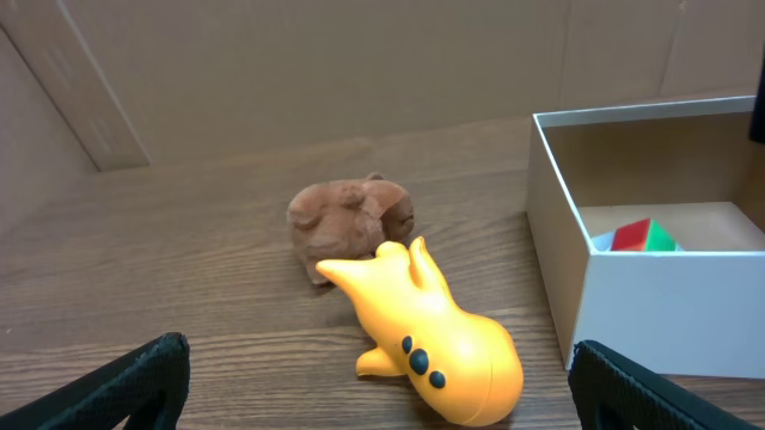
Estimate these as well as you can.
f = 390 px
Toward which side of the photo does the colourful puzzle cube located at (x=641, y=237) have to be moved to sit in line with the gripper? Left
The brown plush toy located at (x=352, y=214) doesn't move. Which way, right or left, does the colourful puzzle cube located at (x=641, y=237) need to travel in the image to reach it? Left
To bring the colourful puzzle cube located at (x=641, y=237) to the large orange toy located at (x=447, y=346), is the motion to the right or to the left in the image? Left
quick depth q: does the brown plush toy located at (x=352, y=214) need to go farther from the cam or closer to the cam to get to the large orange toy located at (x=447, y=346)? Closer
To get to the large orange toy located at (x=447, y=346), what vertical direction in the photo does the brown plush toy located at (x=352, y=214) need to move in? Down
